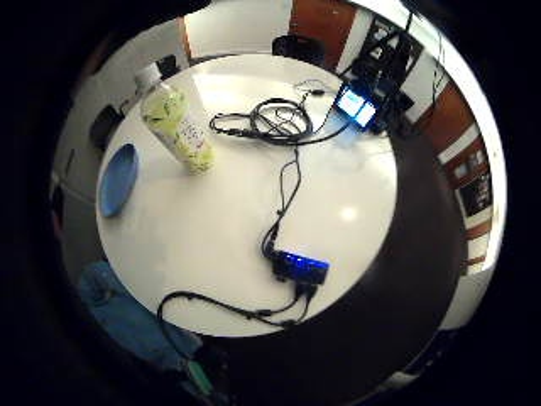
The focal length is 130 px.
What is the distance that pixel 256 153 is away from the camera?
25.2cm

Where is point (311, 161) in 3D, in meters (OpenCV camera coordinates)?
(0.076, -0.070, 0.251)

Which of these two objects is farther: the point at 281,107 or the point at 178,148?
the point at 281,107

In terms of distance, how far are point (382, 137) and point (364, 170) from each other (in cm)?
19.1

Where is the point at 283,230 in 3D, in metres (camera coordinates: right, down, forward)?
(0.014, 0.058, 0.205)

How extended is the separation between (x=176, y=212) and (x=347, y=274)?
0.334m

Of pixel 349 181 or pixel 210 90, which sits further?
pixel 210 90

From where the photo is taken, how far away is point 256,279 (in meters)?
0.178

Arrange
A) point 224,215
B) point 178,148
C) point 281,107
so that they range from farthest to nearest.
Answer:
point 281,107 > point 224,215 > point 178,148

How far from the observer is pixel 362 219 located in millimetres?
214

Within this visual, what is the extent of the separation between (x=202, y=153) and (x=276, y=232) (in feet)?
0.603

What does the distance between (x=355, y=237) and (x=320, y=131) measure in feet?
0.819

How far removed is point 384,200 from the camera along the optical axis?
0.229 m

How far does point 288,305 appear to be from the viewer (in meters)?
0.165

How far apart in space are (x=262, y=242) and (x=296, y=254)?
58 mm

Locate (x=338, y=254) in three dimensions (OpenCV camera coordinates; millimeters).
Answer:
(110, 101, 192)

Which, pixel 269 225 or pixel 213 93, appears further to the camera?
pixel 213 93

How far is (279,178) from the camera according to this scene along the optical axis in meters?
0.235

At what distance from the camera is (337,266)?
186mm

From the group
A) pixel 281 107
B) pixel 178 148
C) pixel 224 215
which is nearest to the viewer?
pixel 178 148

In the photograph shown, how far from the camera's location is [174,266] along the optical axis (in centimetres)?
17.4

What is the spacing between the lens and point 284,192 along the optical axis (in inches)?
8.94

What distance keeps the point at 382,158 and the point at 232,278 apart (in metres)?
0.441
